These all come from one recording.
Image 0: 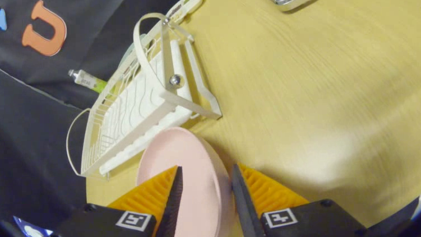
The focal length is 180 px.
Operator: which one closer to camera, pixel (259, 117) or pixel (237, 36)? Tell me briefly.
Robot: Pixel (259, 117), by the look of it.
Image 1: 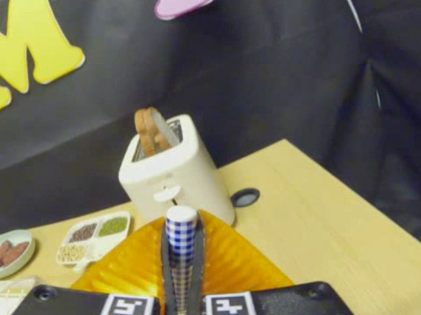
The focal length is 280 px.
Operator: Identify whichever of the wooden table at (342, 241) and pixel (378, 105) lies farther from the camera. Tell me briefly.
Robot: It would be pixel (378, 105).
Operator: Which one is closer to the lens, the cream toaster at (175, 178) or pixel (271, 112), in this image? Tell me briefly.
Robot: The cream toaster at (175, 178) is in front.
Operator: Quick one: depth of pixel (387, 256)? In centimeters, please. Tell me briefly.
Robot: It's about 25.2 cm away.
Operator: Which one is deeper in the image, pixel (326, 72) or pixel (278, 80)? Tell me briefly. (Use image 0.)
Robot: Farther: pixel (278, 80)
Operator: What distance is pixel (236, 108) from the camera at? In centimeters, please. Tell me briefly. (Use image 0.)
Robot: About 21.7 cm from the camera.
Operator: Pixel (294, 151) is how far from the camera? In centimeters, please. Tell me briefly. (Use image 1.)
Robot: Depth: 57.1 cm.
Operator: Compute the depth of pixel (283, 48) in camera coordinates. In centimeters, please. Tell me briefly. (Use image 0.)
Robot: It's 19.9 cm away.
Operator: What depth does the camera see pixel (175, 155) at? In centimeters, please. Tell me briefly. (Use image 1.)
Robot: Somewhere near 35.2 cm.
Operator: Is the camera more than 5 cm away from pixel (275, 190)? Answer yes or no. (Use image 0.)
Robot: Yes.
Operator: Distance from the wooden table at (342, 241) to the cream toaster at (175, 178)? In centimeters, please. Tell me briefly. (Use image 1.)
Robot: I get 23.1 cm.
